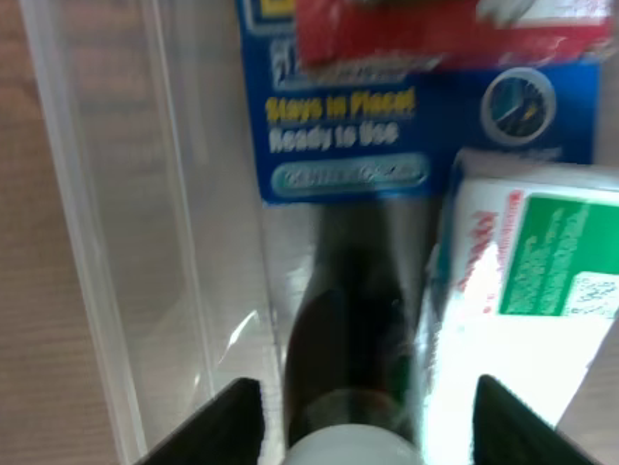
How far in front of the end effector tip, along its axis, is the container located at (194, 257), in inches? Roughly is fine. 3
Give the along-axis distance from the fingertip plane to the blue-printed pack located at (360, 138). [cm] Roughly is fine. 6
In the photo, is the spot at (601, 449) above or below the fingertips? below
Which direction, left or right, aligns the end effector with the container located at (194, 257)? left
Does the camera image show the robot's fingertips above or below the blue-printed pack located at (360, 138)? below
